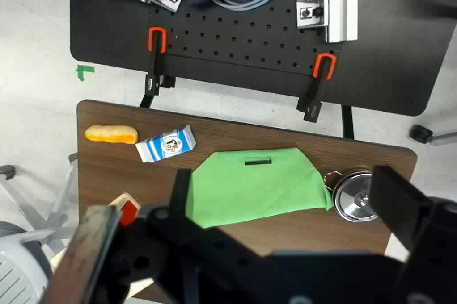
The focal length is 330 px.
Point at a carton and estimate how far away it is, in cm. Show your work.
Pixel: (166, 143)
Edge pixels: (139, 155), (193, 136)
Span in the image = sqrt((193 - 139)**2 + (155 - 136)**2) = 57 px
Real span ~ 11.3 cm
Depth = focal length * real span / span in the image = 330 * 11.3 / 57 = 65.4 cm
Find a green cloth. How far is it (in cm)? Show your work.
Pixel: (255, 188)
Edge pixels: (250, 150), (260, 218)
Span in the image = sqrt((260 - 250)**2 + (218 - 150)**2) = 69 px
Real span ~ 13.8 cm
Depth = focal length * real span / span in the image = 330 * 13.8 / 69 = 66.0 cm
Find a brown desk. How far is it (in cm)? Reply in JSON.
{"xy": [232, 135], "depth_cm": 61.0}
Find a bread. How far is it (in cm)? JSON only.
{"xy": [111, 134], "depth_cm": 61.6}
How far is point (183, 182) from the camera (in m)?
0.14
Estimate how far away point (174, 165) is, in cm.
64.5
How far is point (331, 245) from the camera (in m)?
0.66
